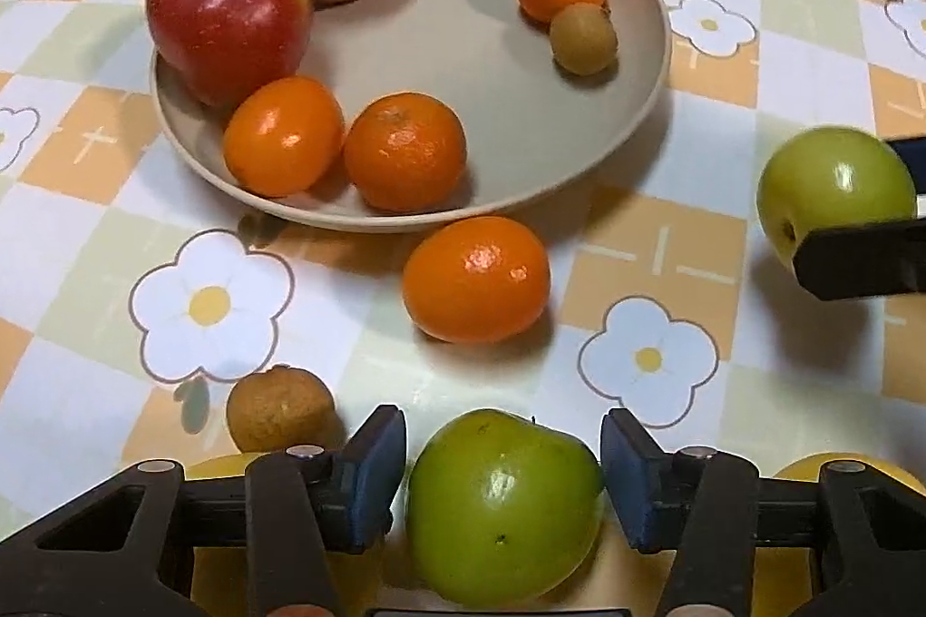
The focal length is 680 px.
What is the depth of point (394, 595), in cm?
16.2
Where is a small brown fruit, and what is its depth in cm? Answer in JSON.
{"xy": [278, 407], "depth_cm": 16.3}
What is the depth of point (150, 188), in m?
0.23
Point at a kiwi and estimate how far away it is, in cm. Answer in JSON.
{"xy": [584, 37], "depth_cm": 23.7}
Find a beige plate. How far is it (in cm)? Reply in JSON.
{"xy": [478, 76], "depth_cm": 25.2}
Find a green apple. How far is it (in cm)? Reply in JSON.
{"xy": [505, 507], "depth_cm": 13.3}
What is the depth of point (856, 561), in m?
0.07
